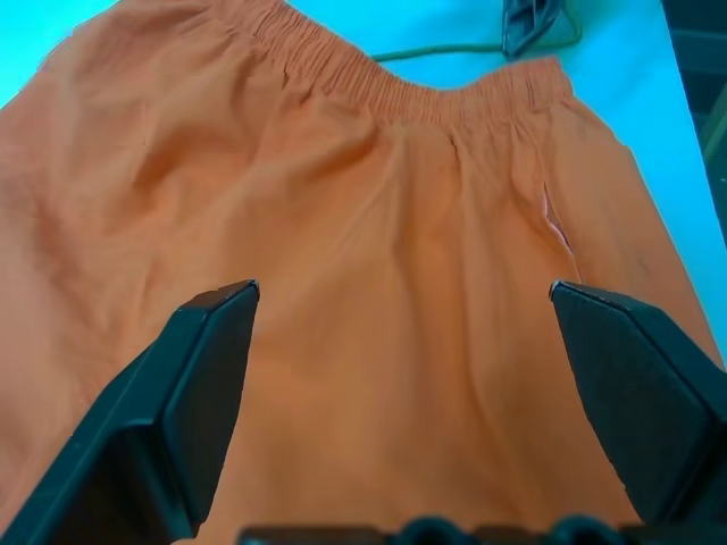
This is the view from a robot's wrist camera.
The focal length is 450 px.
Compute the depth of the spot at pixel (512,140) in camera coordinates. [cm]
about 20.4 cm

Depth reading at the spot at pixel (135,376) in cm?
about 6.5 cm

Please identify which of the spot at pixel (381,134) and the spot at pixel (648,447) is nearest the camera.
the spot at pixel (648,447)

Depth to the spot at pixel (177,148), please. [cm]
about 21.3 cm

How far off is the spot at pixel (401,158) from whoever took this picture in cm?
about 20.3 cm

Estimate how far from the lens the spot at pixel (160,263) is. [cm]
about 19.1 cm

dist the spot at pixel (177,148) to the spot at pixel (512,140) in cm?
about 15.7 cm

